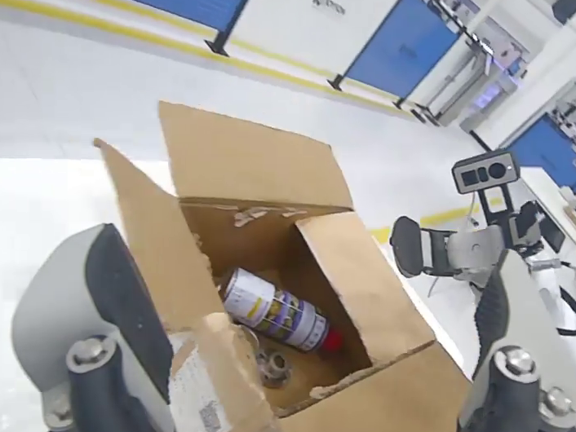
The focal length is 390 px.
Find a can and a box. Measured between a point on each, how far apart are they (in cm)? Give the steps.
Can: pixel (272, 311), depth ≈ 51.7 cm
Box: pixel (264, 200), depth ≈ 49.4 cm
Difference in the image plane ≈ 14.5 cm
Depth difference = 51.7 - 49.4 = 2.3 cm
Straight-line distance = √(difference in the image plane² + depth difference²) = √(14.5² + 2.3²) = 14.7 cm
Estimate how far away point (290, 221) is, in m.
0.554
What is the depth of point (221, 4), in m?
2.385
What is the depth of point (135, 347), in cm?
8.9
